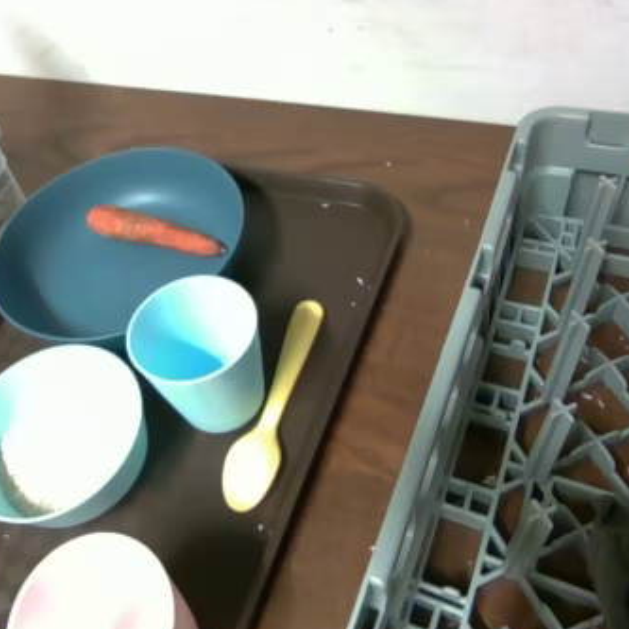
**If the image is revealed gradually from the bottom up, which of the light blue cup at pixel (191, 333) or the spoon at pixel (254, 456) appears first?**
The spoon.

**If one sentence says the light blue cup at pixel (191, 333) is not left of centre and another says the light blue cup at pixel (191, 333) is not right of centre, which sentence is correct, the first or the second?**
The second.

